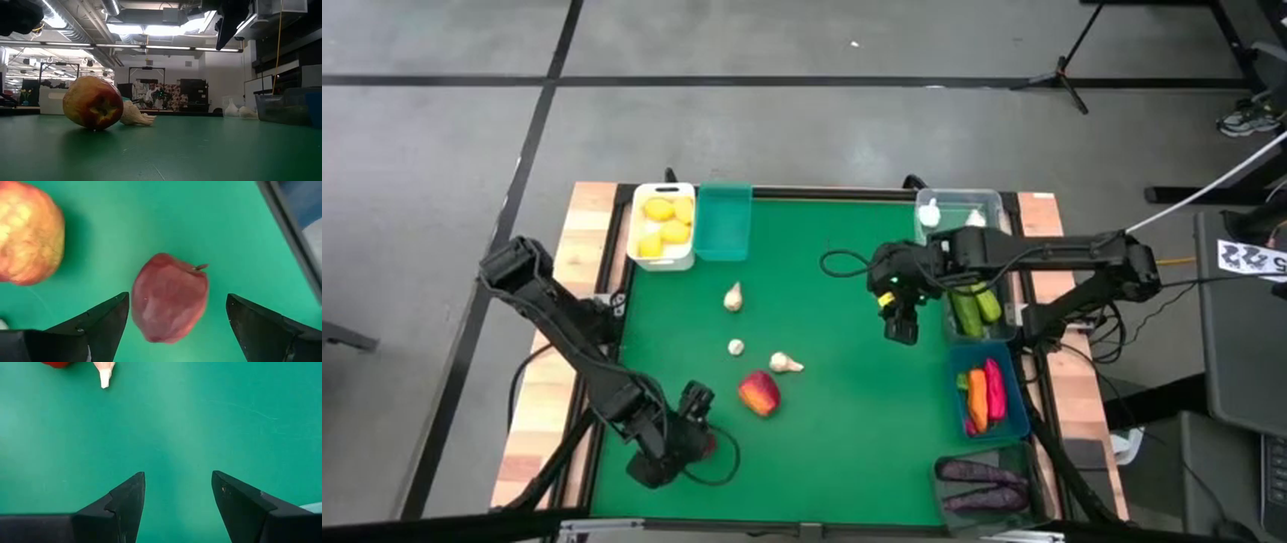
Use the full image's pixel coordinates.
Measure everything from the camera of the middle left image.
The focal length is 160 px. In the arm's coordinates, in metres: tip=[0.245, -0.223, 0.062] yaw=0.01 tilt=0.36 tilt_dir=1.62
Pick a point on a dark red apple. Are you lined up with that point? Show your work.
Dark red apple: pixel (170, 297)
Where the gripper would land: (176, 298)
Offset right in the image ≈ -0.004 m
Offset up in the image ≈ 0.000 m
Image right, in the arm's axes = (cos(yaw), sin(yaw)) = (cos(0.01), sin(0.01)) = (1.000, 0.010)
Image up, in the arm's axes = (-sin(yaw), cos(yaw)) = (-0.010, 1.000)
Move = offset right · image right + offset up · image up = -0.004 · (1.000, 0.010) + 0.000 · (-0.010, 1.000) = (-0.004, 0.000) m
New position = tip + move = (0.245, -0.223) + (-0.004, 0.000) = (0.241, -0.223) m
Length of the move = √((-0.004)² + 0.000²) = 0.004 m
Lined up (within 0.02 m)? 0.004 < 0.02, so yes
